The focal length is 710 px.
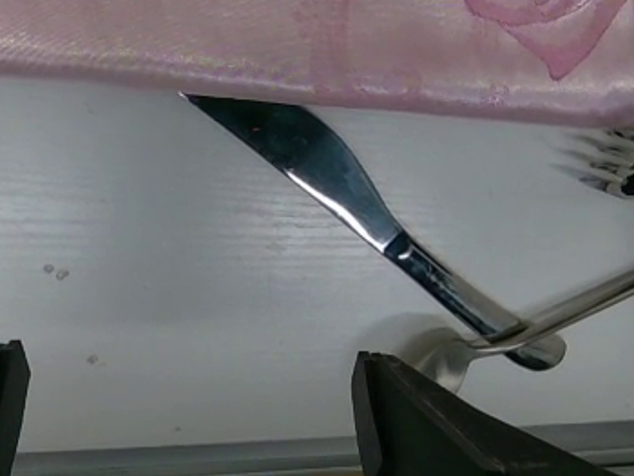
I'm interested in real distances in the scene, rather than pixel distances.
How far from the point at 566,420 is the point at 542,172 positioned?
0.141 m

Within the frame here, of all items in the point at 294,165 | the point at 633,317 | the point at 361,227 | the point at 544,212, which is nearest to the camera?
the point at 294,165

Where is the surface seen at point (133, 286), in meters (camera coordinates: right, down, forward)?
(-0.067, 0.018, 0.254)

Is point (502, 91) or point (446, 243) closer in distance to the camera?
point (502, 91)

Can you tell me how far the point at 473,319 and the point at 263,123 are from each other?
132 mm

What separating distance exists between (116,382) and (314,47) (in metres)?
0.145

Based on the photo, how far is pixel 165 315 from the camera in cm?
26.4

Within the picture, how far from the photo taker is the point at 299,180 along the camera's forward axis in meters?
0.257

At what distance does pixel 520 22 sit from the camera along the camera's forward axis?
0.252 m

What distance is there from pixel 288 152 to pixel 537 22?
0.093 meters

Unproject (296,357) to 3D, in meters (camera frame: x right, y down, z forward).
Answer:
(-0.009, 0.049, 0.293)

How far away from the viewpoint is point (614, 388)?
1.197 feet

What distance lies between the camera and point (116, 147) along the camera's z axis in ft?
0.755

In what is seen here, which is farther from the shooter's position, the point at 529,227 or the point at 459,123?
the point at 529,227

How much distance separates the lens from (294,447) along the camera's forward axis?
0.315 metres

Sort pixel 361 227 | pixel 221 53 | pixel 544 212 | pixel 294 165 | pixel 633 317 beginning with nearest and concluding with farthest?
pixel 221 53 → pixel 294 165 → pixel 361 227 → pixel 544 212 → pixel 633 317

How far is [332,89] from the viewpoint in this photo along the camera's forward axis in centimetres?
23.6

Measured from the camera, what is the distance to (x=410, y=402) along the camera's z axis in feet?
0.384

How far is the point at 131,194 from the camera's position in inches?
9.40

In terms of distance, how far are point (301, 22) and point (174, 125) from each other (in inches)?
2.03

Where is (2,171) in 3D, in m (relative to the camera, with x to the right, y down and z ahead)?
(-0.101, -0.022, 0.220)

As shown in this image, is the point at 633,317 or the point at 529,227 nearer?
the point at 529,227

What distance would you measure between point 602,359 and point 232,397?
0.586ft
